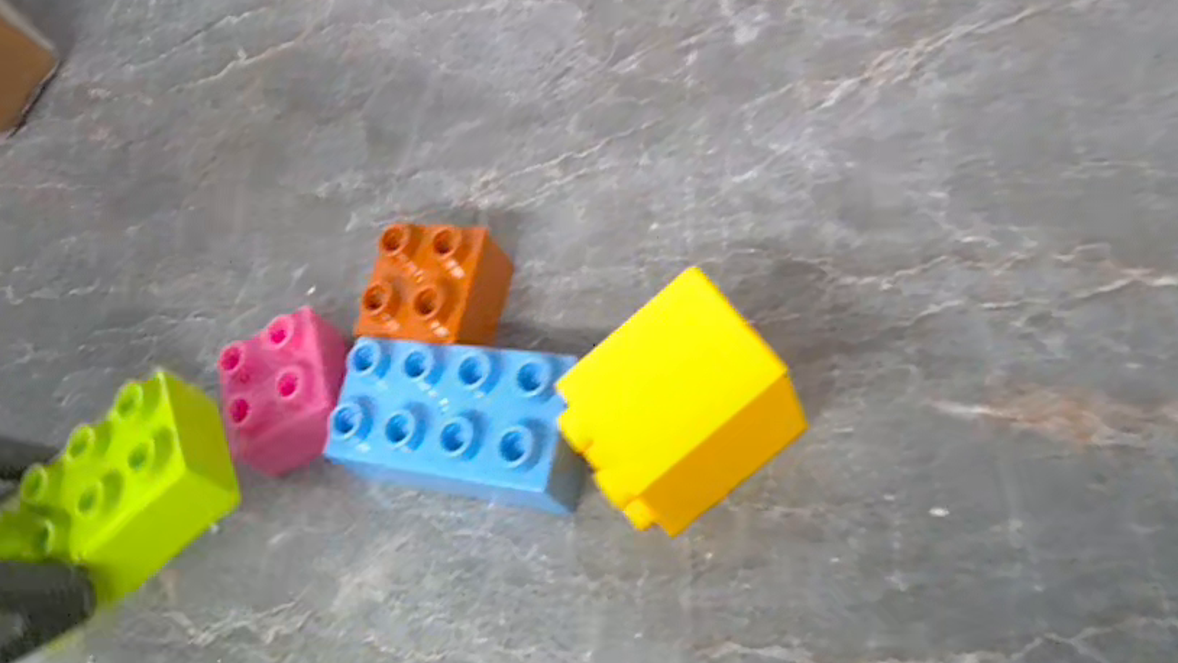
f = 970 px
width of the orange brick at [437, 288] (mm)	37
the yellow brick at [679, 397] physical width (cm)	4
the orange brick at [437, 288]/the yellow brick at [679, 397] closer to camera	yellow brick
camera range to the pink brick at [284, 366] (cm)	27
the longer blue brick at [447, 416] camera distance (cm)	24
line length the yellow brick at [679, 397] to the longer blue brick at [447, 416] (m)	0.06
